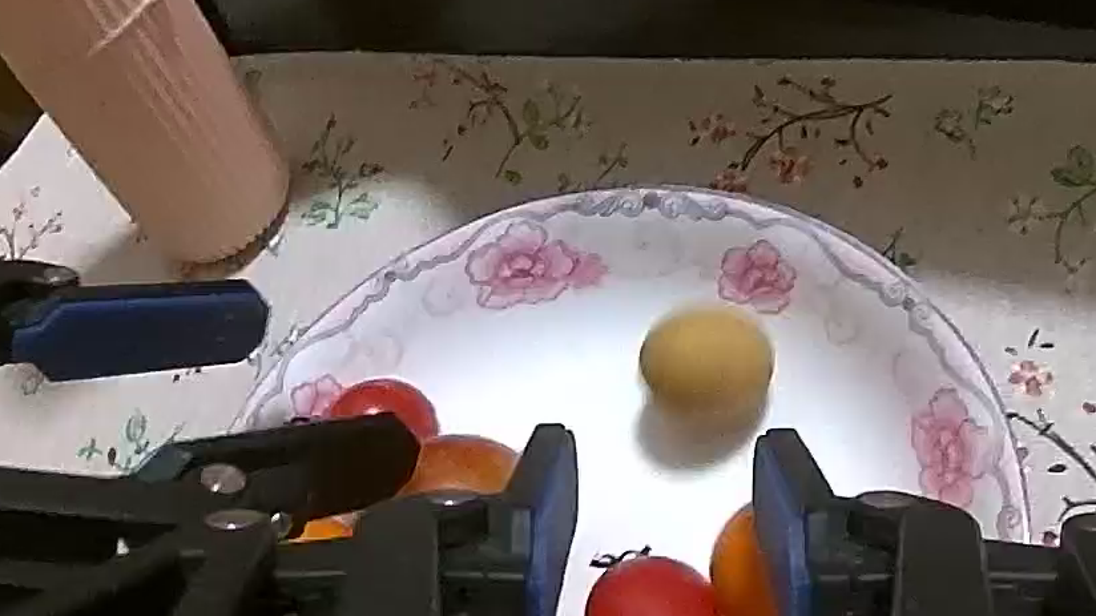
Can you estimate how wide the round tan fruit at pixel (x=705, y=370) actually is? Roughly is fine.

3 cm

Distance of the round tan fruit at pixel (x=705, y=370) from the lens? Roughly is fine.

21 cm

